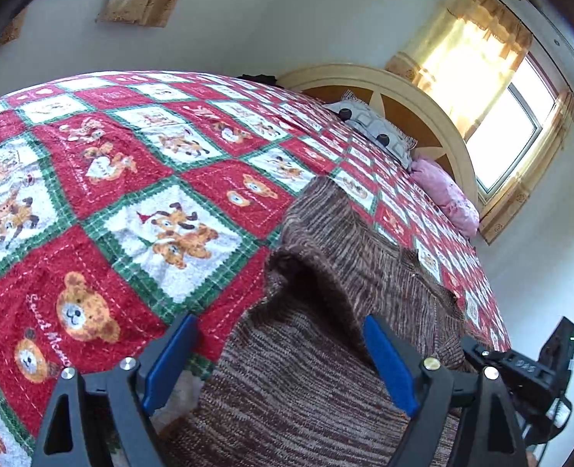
brown knit sweater (x, y):
(316, 405)
